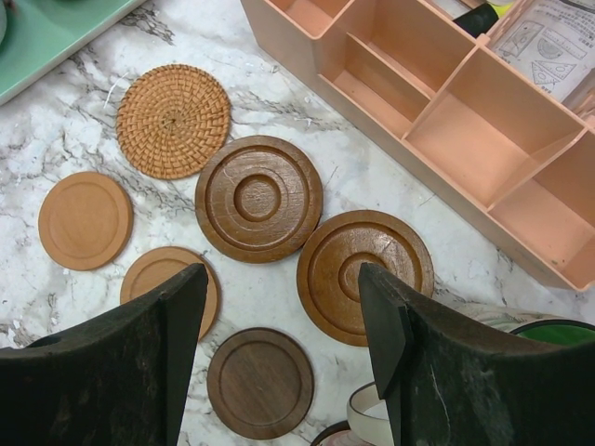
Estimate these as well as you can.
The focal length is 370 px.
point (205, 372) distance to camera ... 31.1 cm
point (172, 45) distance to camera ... 34.0 cm
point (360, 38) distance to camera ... 28.3 cm
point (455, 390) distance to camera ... 6.3 cm
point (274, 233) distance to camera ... 30.5 cm
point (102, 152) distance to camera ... 33.8 cm
